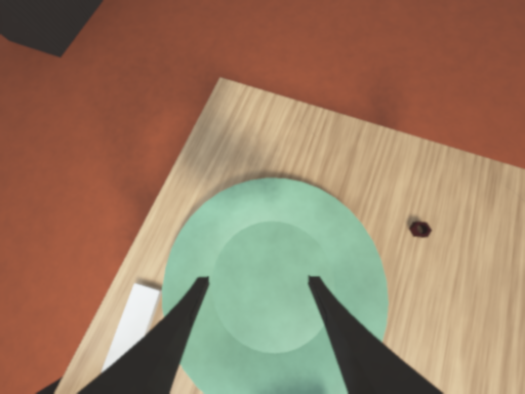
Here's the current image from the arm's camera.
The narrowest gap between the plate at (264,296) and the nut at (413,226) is 0.058 m.
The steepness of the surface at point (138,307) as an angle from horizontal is 0 degrees.
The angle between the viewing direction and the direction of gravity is 14 degrees.
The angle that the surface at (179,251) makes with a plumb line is 77 degrees.
